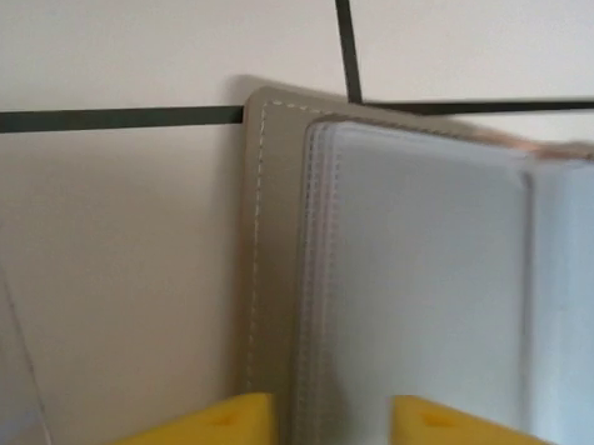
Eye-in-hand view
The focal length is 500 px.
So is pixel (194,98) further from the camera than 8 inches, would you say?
no

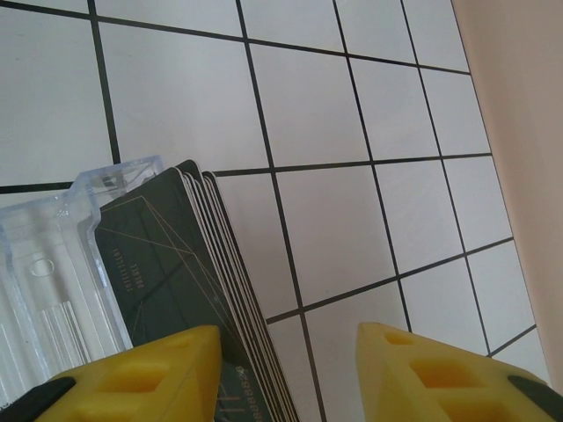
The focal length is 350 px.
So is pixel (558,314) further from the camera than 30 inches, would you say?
no

